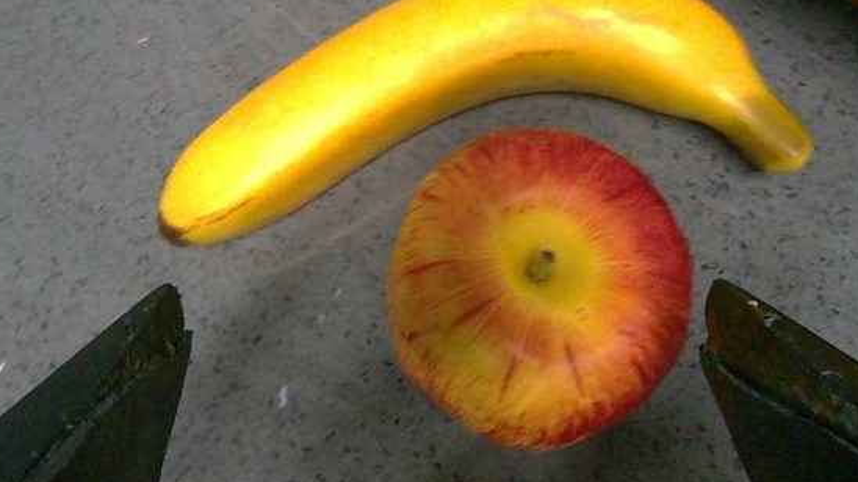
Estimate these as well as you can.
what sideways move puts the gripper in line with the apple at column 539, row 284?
Something like 2.4 cm right.
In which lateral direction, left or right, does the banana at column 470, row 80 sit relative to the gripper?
Right for the banana at column 470, row 80.
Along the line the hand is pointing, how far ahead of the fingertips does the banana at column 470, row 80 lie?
9.9 cm more.
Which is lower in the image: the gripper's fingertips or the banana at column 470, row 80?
The gripper's fingertips are lower in the image.
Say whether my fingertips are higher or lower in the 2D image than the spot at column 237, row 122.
The fingertips are lower in the 2D image.
